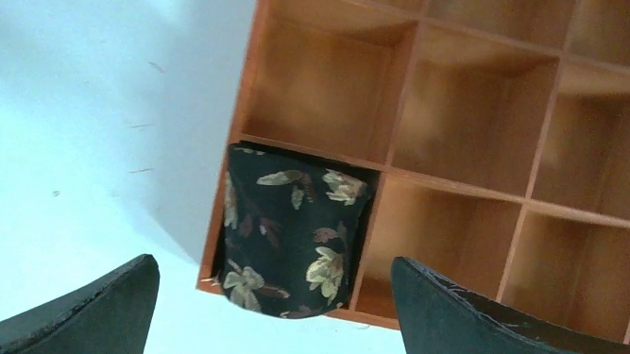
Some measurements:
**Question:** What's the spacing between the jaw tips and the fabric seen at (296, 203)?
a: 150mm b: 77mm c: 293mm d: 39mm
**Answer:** d: 39mm

